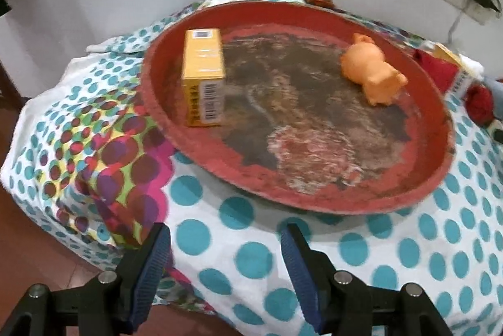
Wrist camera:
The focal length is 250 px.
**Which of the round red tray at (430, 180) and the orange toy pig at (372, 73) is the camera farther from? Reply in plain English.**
Between the round red tray at (430, 180) and the orange toy pig at (372, 73), the greater distance from the camera belongs to the orange toy pig.

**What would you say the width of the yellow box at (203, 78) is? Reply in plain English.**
The yellow box at (203, 78) measures 3.2 cm across.

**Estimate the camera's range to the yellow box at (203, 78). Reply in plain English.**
In this image, the depth of the yellow box at (203, 78) is roughly 17.3 cm.

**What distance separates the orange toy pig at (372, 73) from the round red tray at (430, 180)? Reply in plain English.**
Measured point to point, the orange toy pig at (372, 73) and the round red tray at (430, 180) are 12.6 cm apart.

